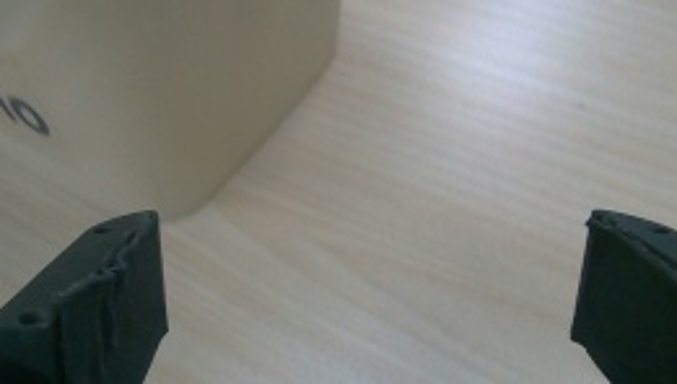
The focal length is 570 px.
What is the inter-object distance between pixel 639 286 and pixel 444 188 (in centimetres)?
14.2

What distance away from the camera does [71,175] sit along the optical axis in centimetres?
21.6

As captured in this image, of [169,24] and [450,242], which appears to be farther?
[450,242]

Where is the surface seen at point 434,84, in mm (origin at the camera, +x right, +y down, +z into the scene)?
(44, -49, 262)

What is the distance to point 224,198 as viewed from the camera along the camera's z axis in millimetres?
216

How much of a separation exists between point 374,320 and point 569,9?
0.696 feet

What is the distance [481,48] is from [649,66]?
8.1cm

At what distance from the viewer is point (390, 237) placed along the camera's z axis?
20.9 cm

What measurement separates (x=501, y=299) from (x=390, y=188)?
0.195ft

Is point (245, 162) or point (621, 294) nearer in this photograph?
point (621, 294)

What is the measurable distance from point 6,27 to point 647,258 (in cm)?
13.9

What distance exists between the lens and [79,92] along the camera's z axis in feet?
0.498

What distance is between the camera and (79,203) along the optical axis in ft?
0.692

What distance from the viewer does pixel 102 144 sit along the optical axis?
0.170 metres

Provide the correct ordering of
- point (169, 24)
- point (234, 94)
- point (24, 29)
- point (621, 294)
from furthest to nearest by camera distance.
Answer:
1. point (234, 94)
2. point (169, 24)
3. point (24, 29)
4. point (621, 294)

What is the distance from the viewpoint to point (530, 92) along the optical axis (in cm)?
26.1

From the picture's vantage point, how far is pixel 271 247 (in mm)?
204

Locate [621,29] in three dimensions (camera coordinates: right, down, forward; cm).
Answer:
(14.4, -8.3, 29.3)

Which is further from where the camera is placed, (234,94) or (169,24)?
(234,94)

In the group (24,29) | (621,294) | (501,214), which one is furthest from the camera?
(501,214)

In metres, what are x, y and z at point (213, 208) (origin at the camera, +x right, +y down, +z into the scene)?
(-0.048, 0.006, 0.213)

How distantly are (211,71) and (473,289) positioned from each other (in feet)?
0.376

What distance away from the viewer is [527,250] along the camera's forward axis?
0.683ft
